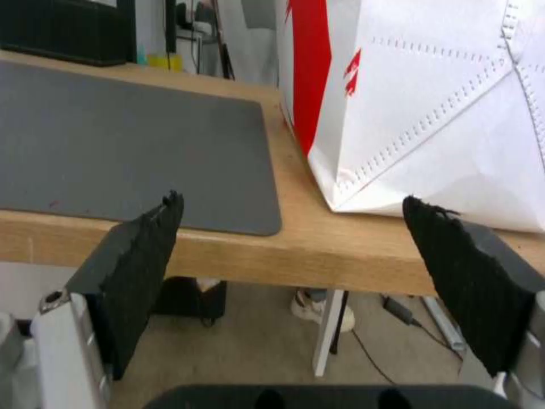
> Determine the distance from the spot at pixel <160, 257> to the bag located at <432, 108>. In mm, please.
It comes to 175 mm.
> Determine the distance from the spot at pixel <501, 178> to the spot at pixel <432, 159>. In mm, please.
It comes to 53 mm.
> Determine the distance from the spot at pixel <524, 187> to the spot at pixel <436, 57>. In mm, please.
It comes to 102 mm.
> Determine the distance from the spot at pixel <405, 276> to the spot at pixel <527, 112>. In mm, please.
It comes to 118 mm.
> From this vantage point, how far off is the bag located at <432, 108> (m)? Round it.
0.18 m or so.
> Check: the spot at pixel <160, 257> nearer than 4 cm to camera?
No.
